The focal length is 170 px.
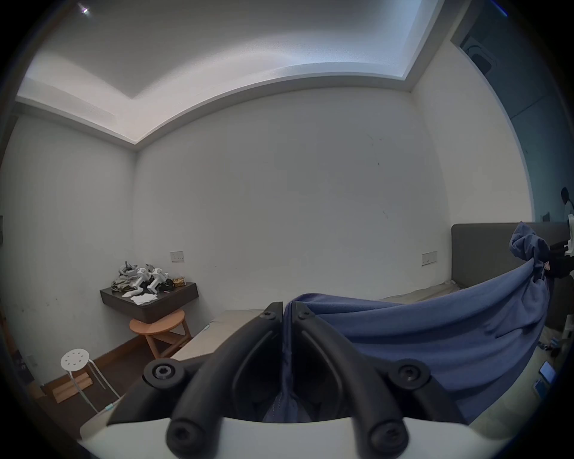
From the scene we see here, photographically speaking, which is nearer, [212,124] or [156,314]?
[156,314]

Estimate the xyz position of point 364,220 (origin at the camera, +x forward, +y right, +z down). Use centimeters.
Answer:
(114.5, 55.6, -7.2)

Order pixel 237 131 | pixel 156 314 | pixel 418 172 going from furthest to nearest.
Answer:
1. pixel 237 131
2. pixel 418 172
3. pixel 156 314

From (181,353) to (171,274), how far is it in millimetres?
944

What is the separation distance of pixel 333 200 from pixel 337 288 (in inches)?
25.40

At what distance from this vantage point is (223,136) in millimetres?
1300

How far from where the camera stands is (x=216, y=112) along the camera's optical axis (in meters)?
1.316

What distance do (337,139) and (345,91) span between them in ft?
1.847

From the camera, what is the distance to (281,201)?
1230 mm

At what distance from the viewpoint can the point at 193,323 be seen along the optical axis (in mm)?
1372

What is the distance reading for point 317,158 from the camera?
119.0 cm

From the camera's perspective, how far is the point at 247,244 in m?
1.270

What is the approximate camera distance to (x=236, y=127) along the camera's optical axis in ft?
4.207

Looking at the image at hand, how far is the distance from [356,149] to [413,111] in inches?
33.38

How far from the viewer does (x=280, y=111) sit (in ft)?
4.026

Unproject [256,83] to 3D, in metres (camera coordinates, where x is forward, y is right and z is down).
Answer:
(1.104, -0.267, -1.285)

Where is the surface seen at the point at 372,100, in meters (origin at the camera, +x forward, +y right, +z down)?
(1.108, 0.770, -1.172)

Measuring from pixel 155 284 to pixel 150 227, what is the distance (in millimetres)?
753

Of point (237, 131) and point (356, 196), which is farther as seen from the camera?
point (237, 131)

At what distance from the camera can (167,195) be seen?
1393mm

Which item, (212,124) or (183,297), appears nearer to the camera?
(183,297)

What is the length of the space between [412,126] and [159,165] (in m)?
2.543

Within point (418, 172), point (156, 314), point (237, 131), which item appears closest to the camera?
point (156, 314)
